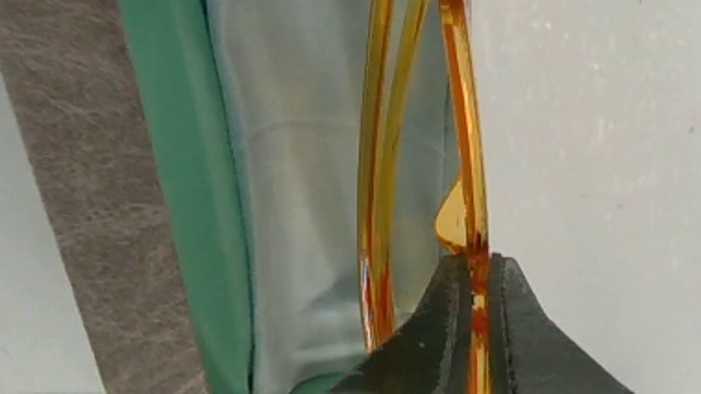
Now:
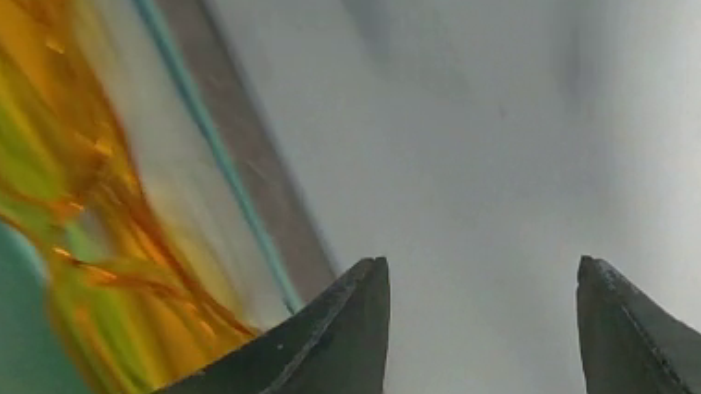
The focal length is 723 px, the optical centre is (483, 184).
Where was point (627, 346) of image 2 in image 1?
on the gripper
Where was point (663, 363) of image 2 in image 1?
on the gripper
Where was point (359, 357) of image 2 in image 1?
on the gripper
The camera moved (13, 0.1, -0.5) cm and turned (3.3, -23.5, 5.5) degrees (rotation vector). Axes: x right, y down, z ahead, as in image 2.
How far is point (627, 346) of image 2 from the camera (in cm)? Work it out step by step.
Same point in image 1: it moves with the camera, so can't triangulate
Depth by eye ≈ 9.6 cm
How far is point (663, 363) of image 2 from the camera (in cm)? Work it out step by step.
Same point in image 1: it moves with the camera, so can't triangulate
Depth by eye ≈ 8.9 cm
